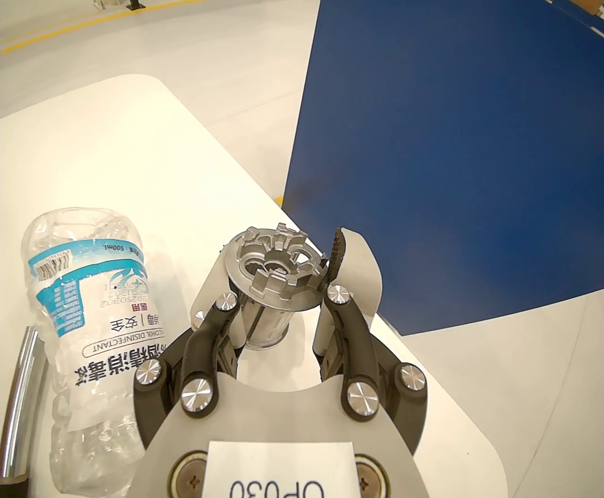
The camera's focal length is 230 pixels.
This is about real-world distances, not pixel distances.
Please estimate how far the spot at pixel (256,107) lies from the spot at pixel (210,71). 48.2 cm
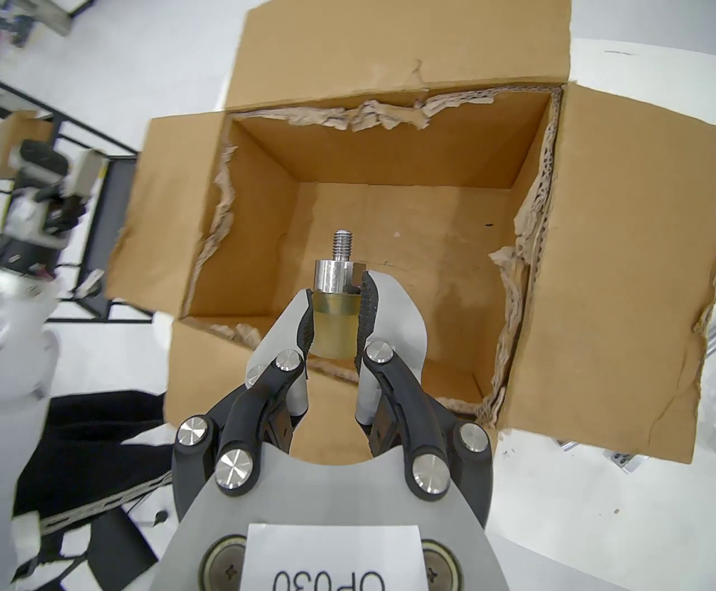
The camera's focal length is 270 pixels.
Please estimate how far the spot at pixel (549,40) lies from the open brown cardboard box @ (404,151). 14.3 cm
